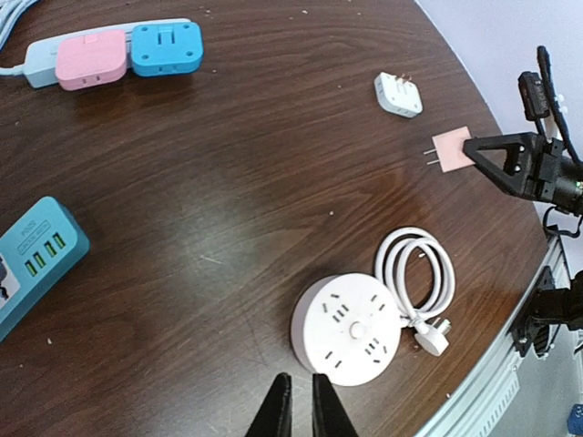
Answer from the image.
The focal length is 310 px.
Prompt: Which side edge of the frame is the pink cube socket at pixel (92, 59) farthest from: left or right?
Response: right

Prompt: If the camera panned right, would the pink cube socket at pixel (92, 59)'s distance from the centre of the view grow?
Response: yes

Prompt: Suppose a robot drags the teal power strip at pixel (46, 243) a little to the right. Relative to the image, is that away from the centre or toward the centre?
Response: toward the centre

